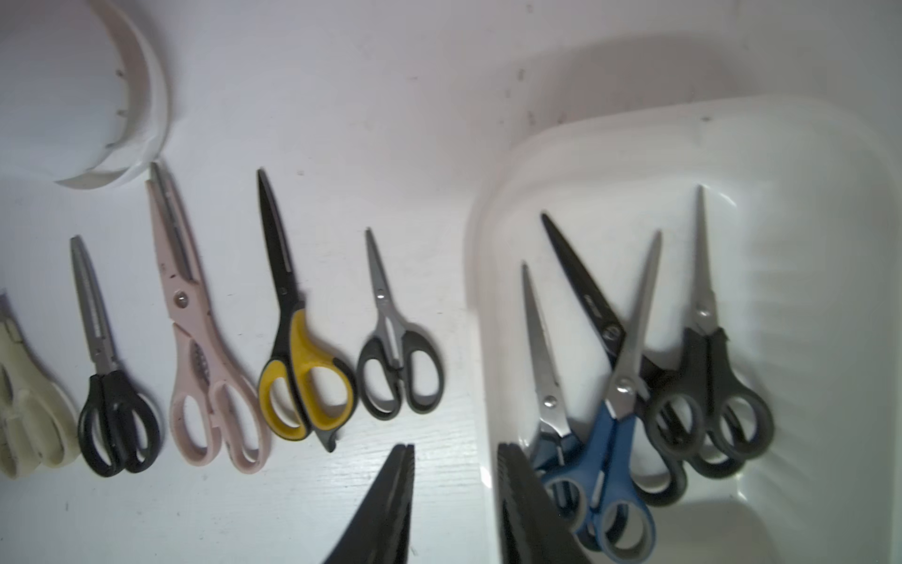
Q: How far laterally do the gripper fingers have to travel to be aligned with the blue scissors located at (599,466)?
1. 8.5 cm to the left
2. 8.5 cm to the right
A: 2
Q: How far laterally do the gripper fingers have to travel to be aligned with the black-handled scissors located at (114,404)?
1. 25.2 cm to the left
2. 25.2 cm to the right
A: 1
Q: How far laterally do the gripper fingers have to travel to be aligned with the pink scissors located at (208,372)?
1. 17.8 cm to the left
2. 17.8 cm to the right
A: 1
Q: How far laterally do the gripper fingers have to travel to be aligned with the black scissors located at (706,384)?
1. 14.0 cm to the right
2. 14.0 cm to the left
A: 1
Q: Per the end effector's camera, does it need to go up or down to point at the blue scissors located at (599,466)?
1. down
2. up
A: 1
